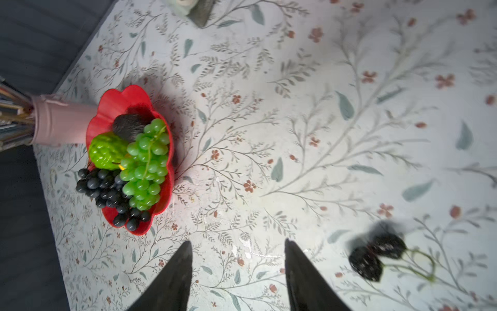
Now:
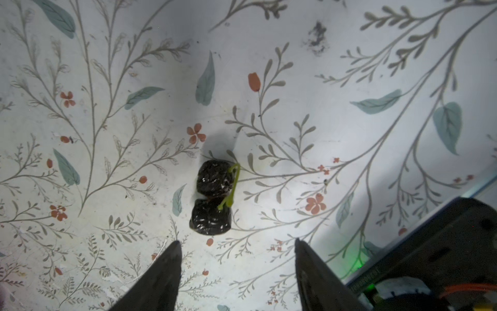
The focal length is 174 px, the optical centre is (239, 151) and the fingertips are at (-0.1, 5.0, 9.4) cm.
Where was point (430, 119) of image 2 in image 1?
out of view
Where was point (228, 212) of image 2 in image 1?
[382, 271]
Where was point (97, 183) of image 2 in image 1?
[290, 190]
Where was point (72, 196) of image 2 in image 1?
[267, 185]
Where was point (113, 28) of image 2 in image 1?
[376, 131]
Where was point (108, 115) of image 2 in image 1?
[333, 165]
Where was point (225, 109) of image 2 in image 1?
[419, 211]
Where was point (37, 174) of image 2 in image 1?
[258, 161]
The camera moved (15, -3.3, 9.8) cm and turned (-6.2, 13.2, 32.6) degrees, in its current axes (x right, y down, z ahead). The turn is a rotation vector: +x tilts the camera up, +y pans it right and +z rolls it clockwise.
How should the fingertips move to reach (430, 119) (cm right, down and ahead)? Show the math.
Same point in image 1: out of view, so can't triangulate
Depth ≈ 11.0 cm
Right of the camera = (x − centre x) × depth / focal length = (430 − 239) × 11.0 / 174 = 12.1 cm
Down from the camera = (y − centre y) × depth / focal length = (119 − 151) × 11.0 / 174 = -2.0 cm
Offset = (right, down, depth) − fingertips = (12.1, -2.0, 11.0) − (-0.1, 5.0, 9.4) = (12.2, -7.0, 1.6) cm
Between the fingers? no
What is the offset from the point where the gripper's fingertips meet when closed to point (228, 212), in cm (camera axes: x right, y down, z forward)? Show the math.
Same point in image 1: (382, 271)
Lens distortion: small
Without the rotation = (382, 271) rotated by (6.2, -13.2, -32.6) degrees = (350, 164)
Shift in x = 350 − 228 = 122 px
Pixels from centre = 350 − 239 = 111 px
Depth = (focal length × move right − pixels from centre × move ahead) / shift = (174 × 15 − 111 × 9.8) / 122 = (2610 − 1087.8) / 122 = 1522.2 / 122 = 12.5 cm
Right of the camera ≈ -0.8 cm
Down from the camera ≈ 4.1 cm
Offset = (right, down, depth) − fingertips = (-0.8, 4.1, 12.5) − (-0.1, 5.0, 9.4) = (-0.7, -0.9, 3.1) cm
Between the fingers? no
